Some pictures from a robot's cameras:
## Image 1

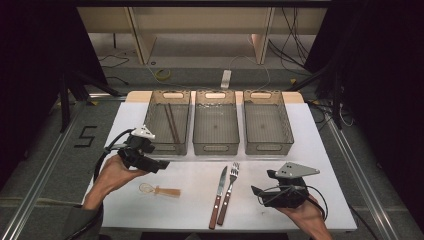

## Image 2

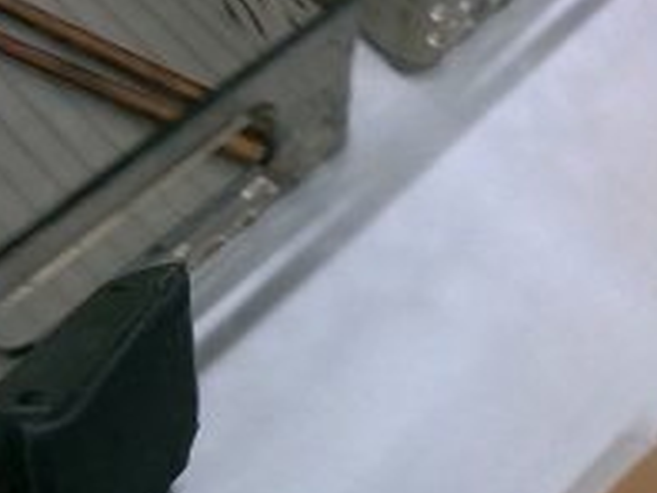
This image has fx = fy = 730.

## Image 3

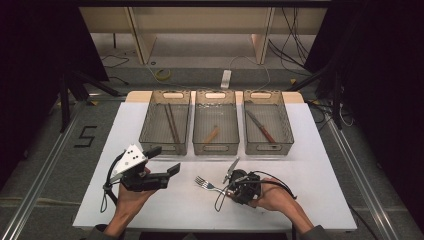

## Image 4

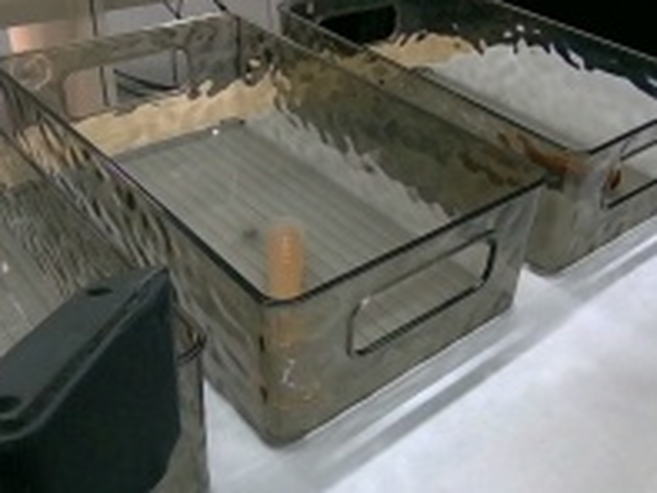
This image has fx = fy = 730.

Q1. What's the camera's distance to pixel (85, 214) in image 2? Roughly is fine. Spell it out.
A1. one hundred fifty-one millimetres

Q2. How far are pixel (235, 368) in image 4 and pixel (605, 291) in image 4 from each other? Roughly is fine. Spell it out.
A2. two hundred five millimetres

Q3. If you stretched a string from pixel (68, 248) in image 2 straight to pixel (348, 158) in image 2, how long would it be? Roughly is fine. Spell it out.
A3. one hundred four millimetres

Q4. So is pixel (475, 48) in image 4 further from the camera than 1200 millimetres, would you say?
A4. no

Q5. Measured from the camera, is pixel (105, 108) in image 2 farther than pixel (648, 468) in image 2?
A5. yes

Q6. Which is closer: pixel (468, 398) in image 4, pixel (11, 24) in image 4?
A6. pixel (468, 398) in image 4

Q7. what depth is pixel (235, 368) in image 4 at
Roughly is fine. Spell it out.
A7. two hundred eighty-four millimetres

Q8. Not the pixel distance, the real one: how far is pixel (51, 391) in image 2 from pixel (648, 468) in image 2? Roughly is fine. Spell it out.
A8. one hundred eighty-one millimetres

